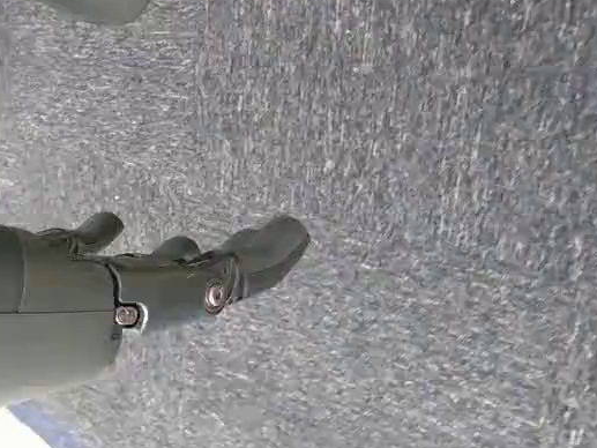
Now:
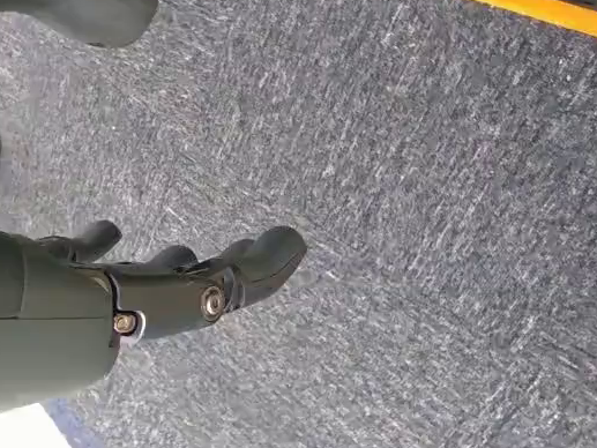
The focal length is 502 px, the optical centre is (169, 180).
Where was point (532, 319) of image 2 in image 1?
[578, 239]
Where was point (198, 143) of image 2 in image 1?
[199, 184]
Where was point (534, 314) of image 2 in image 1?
[577, 234]
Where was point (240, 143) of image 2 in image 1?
[238, 169]
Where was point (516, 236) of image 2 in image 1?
[527, 163]
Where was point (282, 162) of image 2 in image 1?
[282, 173]
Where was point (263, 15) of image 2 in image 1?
[221, 46]
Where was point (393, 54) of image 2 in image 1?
[348, 38]
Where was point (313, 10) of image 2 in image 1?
[264, 26]
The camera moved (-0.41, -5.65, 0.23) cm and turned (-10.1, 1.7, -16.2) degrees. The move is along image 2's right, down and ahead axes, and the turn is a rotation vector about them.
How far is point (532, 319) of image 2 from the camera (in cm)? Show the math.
Same point in image 1: (578, 239)
Lens distortion: small
Corrected for the turn = (578, 239) rotated by (10.1, -1.7, 16.2) degrees = (526, 256)
Parallax in y = 256 - 319 = -63 px
Pixels from centre = 256 - 180 = 76 px
Depth = (focal length * move down - pixels from centre * move ahead) / parallax = (502 * (-5.65) - 76 * 0.23) / (-63) = (-2836.3 - 17.48) / (-63) = -2853.78 / (-63) = 45.3 cm
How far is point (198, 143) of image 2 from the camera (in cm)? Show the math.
Same point in image 1: (199, 184)
Lens distortion: small
Corrected for the turn = (199, 184) rotated by (10.1, -1.7, 16.2) degrees = (195, 102)
Parallax in y = 102 - 143 = -41 px
Pixels from centre = 102 - 180 = -78 px
Depth = (focal length * move down - pixels from centre * move ahead) / parallax = (502 * (-5.65) - (-78) * 0.23) / (-41) = (-2836.3 - (-17.94)) / (-41) = -2818.36 / (-41) = 68.7 cm
